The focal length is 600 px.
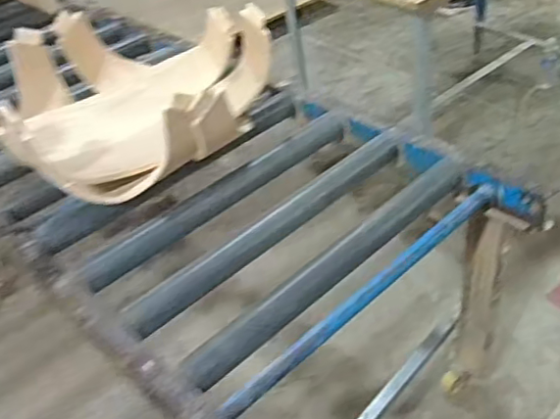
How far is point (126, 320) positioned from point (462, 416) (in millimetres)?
884

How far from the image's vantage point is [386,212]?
999mm

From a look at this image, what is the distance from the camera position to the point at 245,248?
1.037 meters

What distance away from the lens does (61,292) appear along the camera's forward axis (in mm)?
1005

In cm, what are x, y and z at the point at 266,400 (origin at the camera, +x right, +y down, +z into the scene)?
(-3.2, 47.7, 148.1)

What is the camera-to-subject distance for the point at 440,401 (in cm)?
140.7

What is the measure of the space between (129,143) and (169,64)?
0.245m

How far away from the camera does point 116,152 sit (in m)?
1.190

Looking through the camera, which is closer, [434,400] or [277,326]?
[277,326]

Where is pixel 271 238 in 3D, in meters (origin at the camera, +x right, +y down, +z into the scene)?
(-0.014, 0.052, 1.079)

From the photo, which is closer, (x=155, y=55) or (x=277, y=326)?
(x=277, y=326)

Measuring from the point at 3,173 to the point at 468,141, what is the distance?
161.3 cm

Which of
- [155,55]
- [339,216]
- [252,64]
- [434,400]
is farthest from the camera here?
[339,216]

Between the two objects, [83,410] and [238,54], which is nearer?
[238,54]

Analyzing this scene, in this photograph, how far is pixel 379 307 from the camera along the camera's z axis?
1.721 metres

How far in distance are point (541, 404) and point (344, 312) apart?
77.0 cm

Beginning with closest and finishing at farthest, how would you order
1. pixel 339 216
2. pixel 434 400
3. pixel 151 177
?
1. pixel 151 177
2. pixel 434 400
3. pixel 339 216

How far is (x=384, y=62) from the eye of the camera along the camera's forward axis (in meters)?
2.695

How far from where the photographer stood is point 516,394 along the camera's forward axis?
138.3 cm

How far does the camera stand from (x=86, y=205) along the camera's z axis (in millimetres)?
1158

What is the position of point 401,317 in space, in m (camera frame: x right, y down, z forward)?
(0.366, 0.325, 1.753)

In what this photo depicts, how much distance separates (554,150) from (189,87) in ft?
4.122

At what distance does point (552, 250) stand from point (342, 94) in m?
1.180
